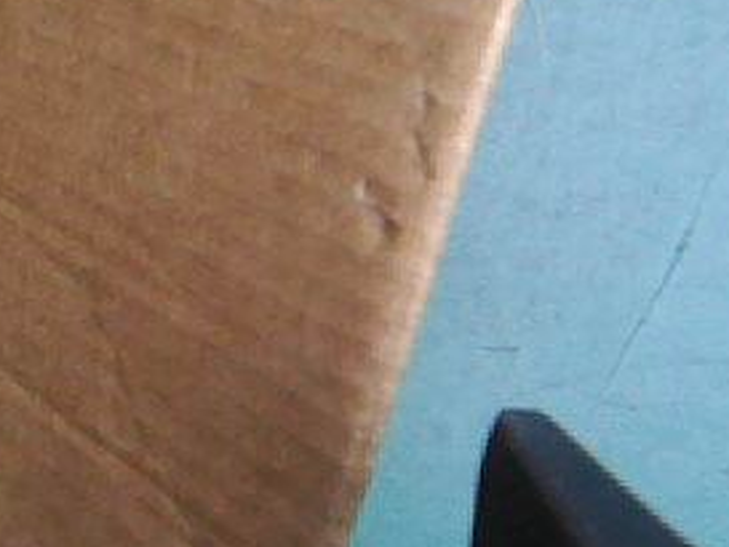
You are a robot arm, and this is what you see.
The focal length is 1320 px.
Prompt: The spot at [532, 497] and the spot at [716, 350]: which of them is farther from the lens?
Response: the spot at [716, 350]

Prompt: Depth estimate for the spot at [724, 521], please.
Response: 0.268 m

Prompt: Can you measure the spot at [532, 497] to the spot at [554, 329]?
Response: 0.150 m

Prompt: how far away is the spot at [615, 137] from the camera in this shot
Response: 0.250 m

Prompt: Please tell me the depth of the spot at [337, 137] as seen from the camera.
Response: 0.143 m

